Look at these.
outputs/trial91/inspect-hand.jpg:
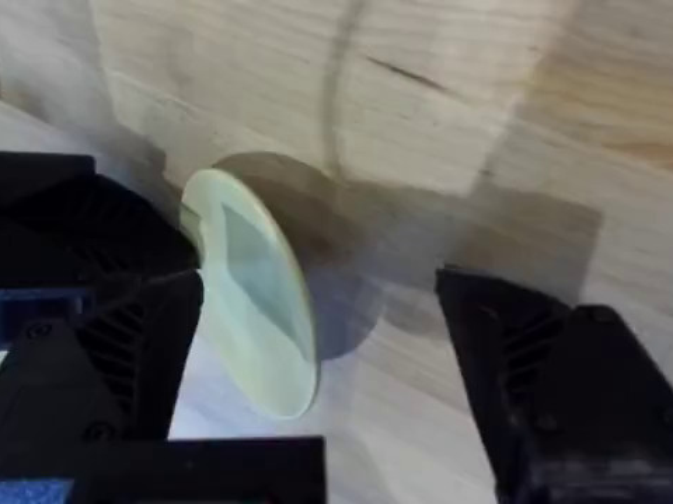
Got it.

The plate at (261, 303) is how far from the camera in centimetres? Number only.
22.5
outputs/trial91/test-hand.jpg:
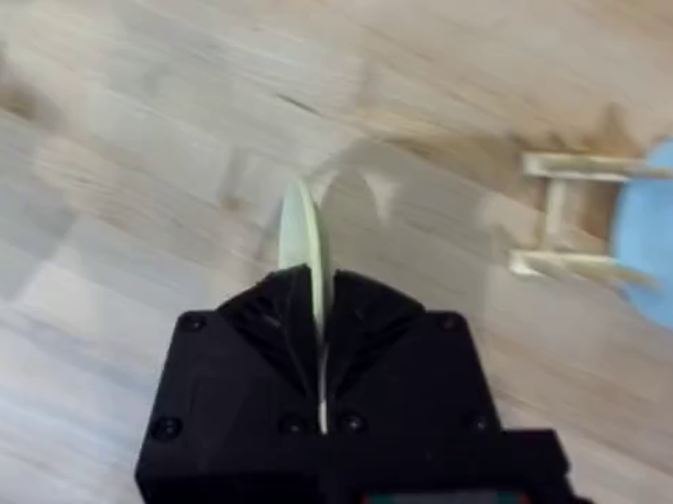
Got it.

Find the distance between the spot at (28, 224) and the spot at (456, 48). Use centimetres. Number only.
33.5
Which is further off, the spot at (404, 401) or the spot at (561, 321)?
spot at (561, 321)
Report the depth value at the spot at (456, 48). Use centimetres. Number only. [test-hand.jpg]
34.9
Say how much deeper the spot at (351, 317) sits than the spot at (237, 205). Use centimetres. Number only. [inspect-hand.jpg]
3.9
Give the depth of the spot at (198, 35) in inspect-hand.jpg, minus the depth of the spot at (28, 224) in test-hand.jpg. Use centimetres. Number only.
-17.1
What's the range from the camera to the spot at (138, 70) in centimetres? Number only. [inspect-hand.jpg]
22.5
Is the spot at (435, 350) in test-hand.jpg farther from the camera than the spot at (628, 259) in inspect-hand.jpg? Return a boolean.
false
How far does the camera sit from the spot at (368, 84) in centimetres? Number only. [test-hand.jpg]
35.5
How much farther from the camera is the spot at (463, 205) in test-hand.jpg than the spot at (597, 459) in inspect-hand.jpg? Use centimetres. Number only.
26.3
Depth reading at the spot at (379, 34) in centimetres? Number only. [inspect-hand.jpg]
17.8
